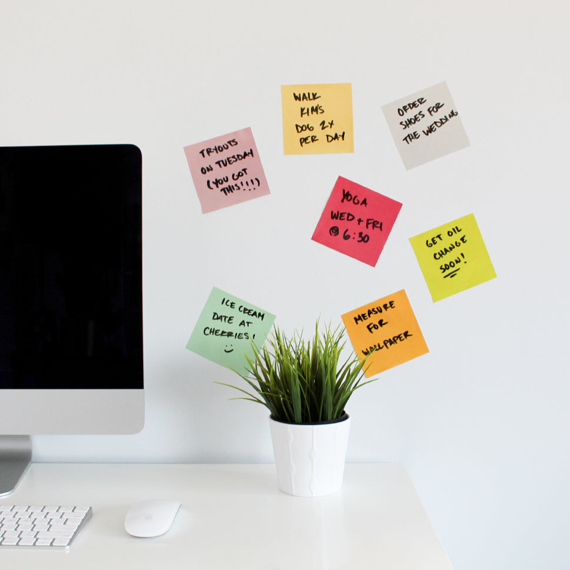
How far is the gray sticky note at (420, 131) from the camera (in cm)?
95.4
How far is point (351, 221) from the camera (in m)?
0.96
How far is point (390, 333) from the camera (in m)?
0.97
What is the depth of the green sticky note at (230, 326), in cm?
97.8
